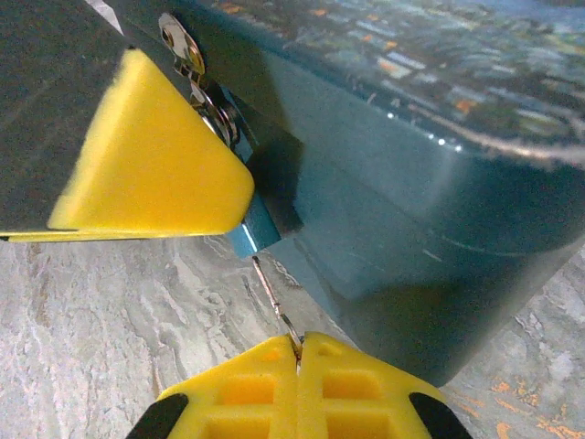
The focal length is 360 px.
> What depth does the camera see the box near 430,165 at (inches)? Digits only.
2
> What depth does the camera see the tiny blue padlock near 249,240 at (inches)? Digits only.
4
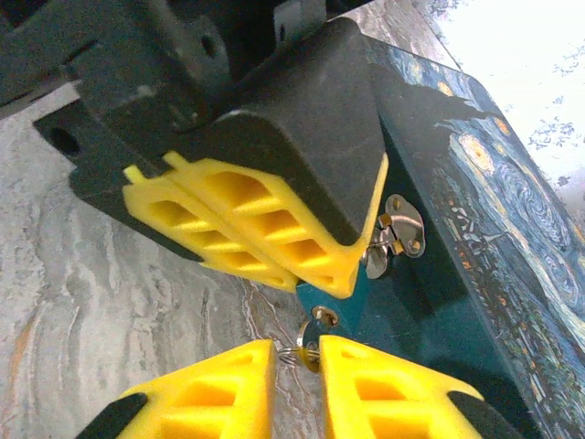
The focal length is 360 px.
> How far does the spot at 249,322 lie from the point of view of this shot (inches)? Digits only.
6
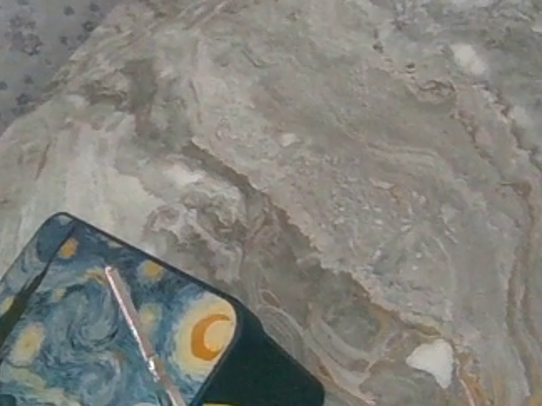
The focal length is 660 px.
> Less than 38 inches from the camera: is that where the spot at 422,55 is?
Yes.
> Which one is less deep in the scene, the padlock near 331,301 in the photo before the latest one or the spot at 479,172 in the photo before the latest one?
padlock near 331,301 in the photo before the latest one
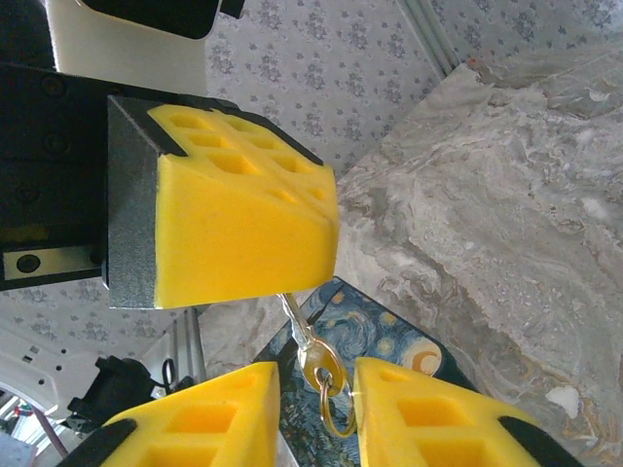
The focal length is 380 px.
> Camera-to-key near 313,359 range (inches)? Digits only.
4
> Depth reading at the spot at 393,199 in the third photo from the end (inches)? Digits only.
5
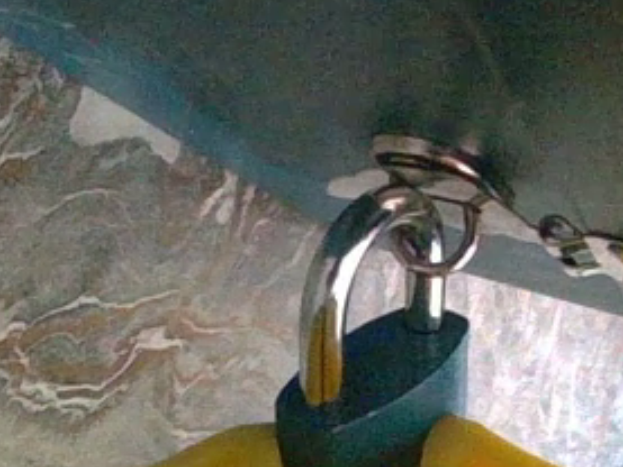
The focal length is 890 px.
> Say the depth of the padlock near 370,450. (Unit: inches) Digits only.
4
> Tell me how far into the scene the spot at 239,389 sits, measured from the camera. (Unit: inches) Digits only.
6
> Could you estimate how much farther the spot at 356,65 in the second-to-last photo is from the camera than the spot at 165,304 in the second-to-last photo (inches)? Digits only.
26
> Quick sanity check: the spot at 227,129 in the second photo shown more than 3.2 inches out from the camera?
No.
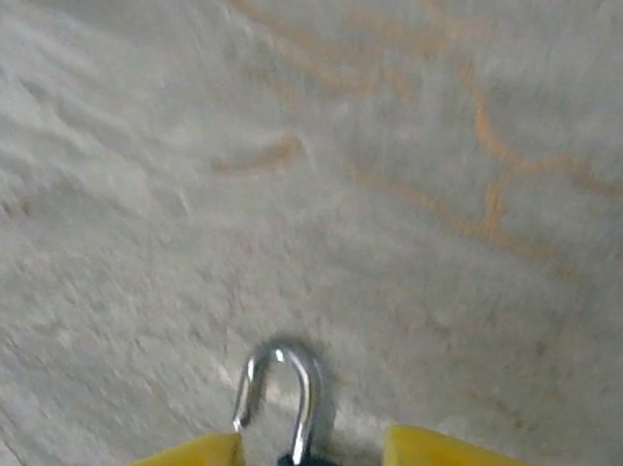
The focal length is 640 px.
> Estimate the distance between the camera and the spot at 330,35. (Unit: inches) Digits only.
5
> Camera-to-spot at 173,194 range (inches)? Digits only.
6
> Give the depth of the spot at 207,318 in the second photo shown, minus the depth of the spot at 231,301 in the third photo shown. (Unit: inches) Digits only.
-5
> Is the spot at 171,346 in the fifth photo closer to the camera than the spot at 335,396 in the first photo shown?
No.
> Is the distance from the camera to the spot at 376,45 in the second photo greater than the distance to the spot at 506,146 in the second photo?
No.
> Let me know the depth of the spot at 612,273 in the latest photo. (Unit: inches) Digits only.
4
